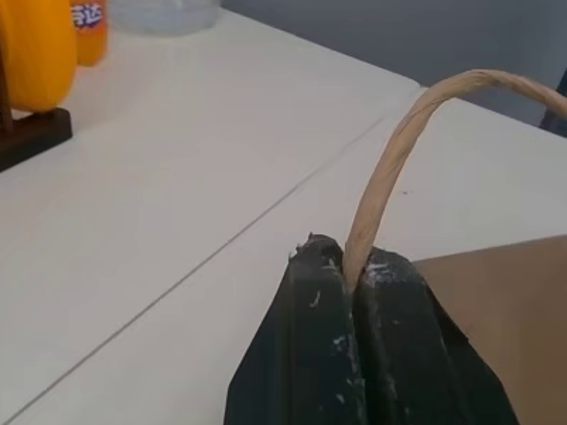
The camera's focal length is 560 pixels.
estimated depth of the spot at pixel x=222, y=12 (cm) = 74.8
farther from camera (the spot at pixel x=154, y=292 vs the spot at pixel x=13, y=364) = spot at pixel x=154, y=292
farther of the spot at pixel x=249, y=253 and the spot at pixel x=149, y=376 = spot at pixel x=249, y=253
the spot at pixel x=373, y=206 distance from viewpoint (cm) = 9.4
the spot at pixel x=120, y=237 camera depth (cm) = 35.6
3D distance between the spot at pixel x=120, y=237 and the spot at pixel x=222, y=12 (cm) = 48.6
